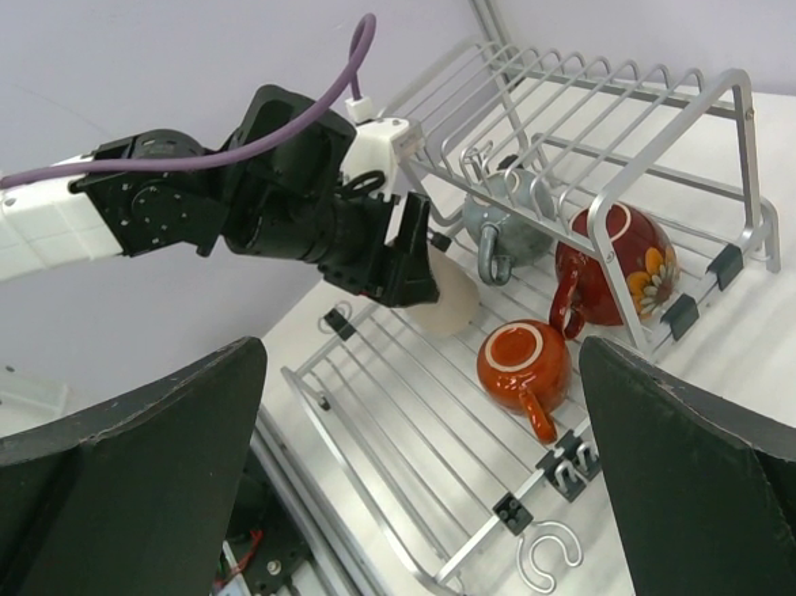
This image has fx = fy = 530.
The straight-line distance between the gripper tips and the beige cup is 40.7 centimeters.
The distance from the fingertips to the red-orange mug seen at (523, 359) is 30.6 centimeters.
Measured from the fingertips, the light blue mug seen at (508, 242) is 40.9 centimeters away.
